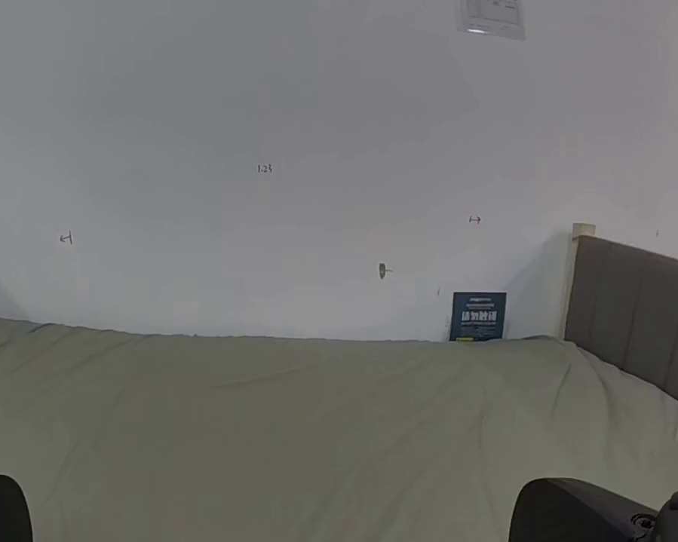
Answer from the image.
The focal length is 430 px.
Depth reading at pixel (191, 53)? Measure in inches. 43.1 in
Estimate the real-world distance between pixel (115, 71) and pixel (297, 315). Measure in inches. 36.8 in
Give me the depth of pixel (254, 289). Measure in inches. 48.6 in
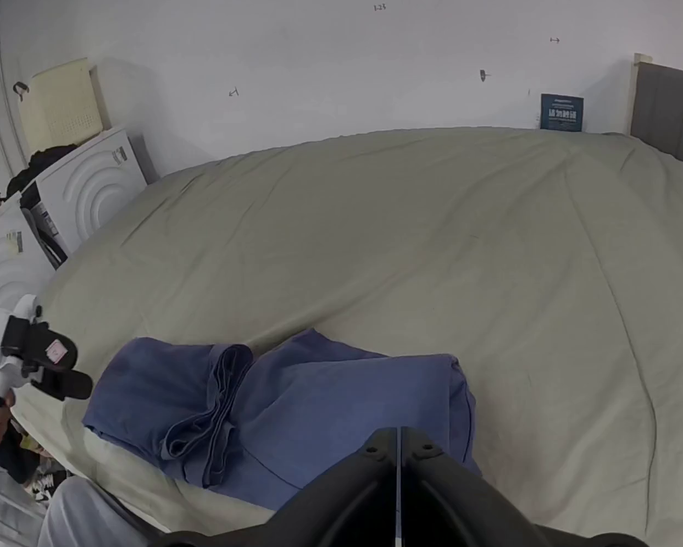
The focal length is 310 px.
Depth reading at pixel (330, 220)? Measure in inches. 21.2 in
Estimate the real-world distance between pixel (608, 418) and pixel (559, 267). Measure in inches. 8.3 in
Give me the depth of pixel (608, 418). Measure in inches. 7.1 in
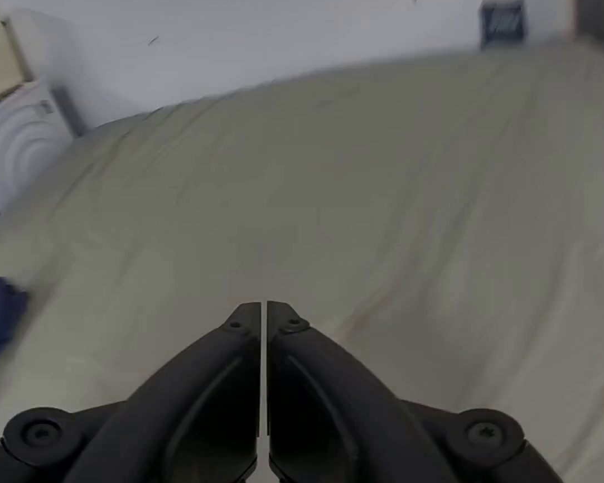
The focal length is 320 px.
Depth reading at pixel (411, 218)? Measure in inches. 17.1 in
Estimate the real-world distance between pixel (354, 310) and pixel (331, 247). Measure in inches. 4.0 in
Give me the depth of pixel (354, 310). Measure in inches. 14.0 in
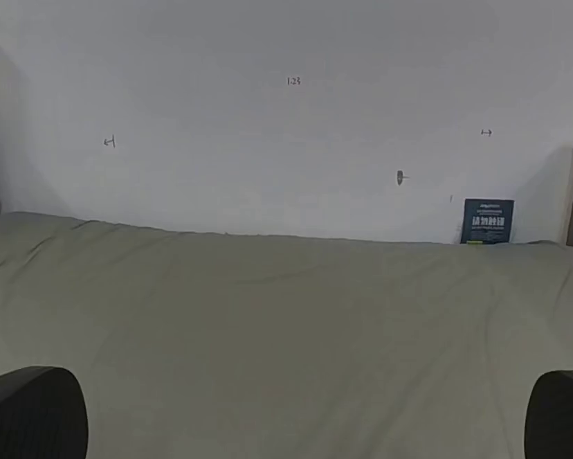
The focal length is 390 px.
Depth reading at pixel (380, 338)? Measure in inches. 26.6 in
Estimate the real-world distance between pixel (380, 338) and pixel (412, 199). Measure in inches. 25.4 in
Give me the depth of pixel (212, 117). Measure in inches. 47.4 in
